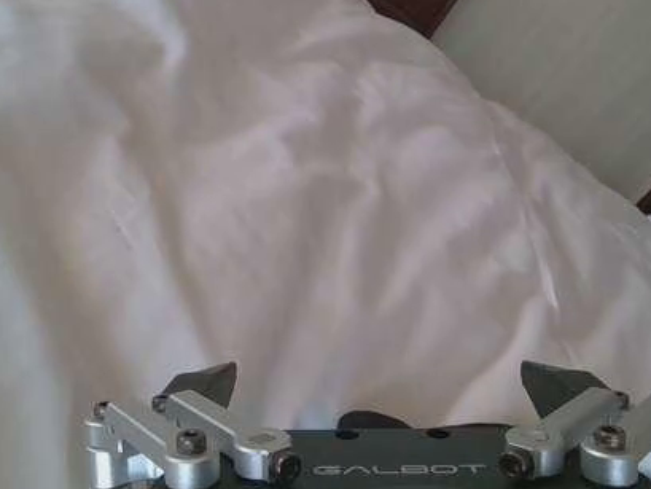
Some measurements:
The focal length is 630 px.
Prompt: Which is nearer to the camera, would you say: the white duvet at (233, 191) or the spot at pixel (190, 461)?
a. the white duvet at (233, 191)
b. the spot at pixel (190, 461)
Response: b

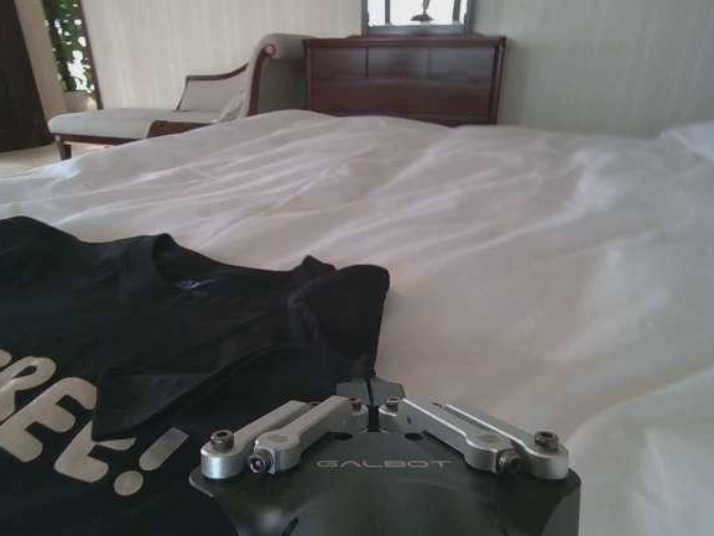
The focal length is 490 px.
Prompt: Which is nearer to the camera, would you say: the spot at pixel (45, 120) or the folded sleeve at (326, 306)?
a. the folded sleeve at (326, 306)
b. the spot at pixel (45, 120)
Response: a

